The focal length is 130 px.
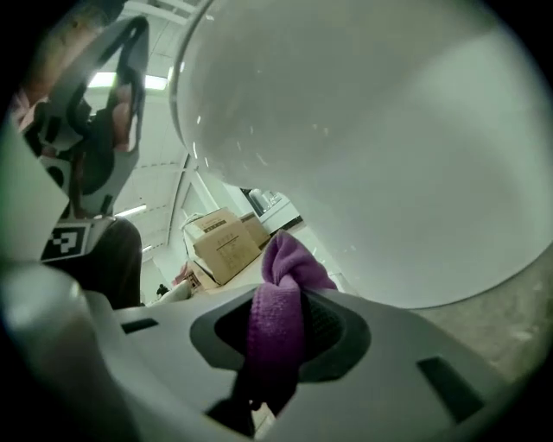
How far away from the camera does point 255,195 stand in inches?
98.34

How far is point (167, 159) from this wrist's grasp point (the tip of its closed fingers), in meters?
3.782

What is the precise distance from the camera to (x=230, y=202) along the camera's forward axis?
2679 mm

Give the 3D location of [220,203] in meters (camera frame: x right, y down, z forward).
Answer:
(-1.374, -0.375, 2.829)

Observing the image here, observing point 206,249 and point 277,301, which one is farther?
point 206,249

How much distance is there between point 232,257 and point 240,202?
154.9cm

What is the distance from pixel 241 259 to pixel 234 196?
1636 mm

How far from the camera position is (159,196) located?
296.2 centimetres

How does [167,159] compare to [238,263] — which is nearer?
[238,263]

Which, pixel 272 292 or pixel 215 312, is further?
pixel 272 292

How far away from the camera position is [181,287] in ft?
5.230

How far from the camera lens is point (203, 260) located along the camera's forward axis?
0.961 m

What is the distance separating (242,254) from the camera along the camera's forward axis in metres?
1.257

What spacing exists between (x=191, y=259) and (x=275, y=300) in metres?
1.223

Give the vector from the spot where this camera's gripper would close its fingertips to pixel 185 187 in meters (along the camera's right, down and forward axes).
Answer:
(-2.724, -0.968, 3.098)

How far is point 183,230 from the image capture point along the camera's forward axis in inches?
40.69

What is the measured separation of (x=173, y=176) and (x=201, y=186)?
3.162ft

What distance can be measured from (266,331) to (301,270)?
52 mm

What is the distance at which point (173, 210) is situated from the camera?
3.741 m

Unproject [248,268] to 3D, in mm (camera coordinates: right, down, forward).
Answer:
(-296, 446, 1140)

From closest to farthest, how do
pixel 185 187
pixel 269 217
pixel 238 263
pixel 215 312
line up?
pixel 215 312 → pixel 238 263 → pixel 269 217 → pixel 185 187

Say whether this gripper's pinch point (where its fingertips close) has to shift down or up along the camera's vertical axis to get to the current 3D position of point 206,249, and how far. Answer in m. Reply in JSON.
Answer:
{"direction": "down", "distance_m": 0.200}

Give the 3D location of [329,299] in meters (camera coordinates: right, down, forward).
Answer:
(0.032, 0.051, 0.074)

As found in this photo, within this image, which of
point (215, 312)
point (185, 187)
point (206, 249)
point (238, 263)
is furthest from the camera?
point (185, 187)

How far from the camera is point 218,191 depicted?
2771 millimetres

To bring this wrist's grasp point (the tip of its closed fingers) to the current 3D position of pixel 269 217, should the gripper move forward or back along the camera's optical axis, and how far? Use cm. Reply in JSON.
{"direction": "forward", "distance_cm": 200.9}

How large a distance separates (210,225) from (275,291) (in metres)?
1.266
